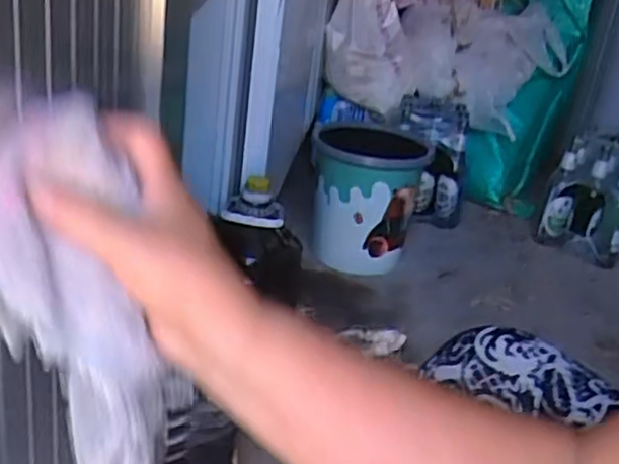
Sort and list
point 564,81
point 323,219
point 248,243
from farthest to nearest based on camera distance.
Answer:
1. point 564,81
2. point 323,219
3. point 248,243

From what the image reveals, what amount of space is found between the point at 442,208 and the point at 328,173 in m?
0.390

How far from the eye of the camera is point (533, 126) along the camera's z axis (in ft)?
6.040

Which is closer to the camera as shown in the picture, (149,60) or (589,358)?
(149,60)

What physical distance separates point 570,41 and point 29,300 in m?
1.829

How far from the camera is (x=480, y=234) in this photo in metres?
1.772

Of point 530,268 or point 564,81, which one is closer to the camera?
point 530,268

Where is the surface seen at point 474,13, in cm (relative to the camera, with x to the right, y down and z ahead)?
(42.7, -56.6, 186.0)

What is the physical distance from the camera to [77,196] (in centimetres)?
34.5

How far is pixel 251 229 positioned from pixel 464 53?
0.990 m

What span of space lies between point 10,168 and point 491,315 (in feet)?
4.031

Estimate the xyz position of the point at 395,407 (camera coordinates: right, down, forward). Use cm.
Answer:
(4.0, 8.3, 34.7)

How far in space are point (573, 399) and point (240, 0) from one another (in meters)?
0.989

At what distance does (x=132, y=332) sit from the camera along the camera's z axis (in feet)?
1.148

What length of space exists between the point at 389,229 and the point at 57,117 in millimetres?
1165

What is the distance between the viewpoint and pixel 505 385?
46.3 cm

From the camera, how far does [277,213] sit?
1.091 meters

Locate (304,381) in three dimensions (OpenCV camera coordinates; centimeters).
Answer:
(-0.3, 7.0, 34.4)

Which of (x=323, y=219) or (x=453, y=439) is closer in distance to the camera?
(x=453, y=439)

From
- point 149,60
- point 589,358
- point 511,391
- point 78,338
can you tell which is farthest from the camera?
point 589,358

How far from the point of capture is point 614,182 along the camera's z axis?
164.5cm

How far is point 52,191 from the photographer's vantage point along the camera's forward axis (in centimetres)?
34.2

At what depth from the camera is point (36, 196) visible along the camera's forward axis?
34.0 centimetres
